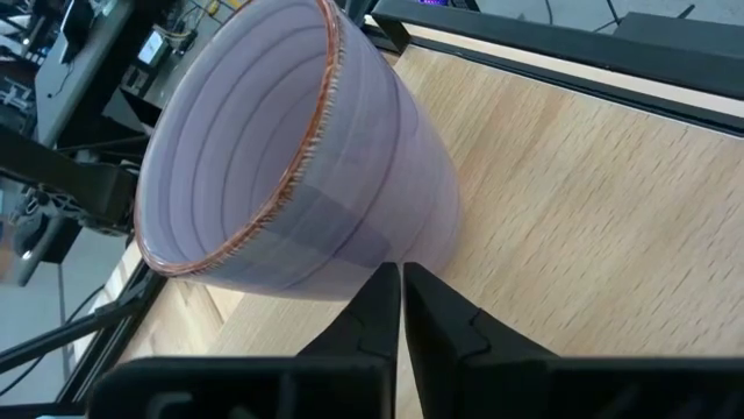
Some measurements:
Operator: Is the target, the purple mug, left or right of where the fingers are?
Robot: Left
Operator: Range to the purple mug?
Robot: Around 85 mm
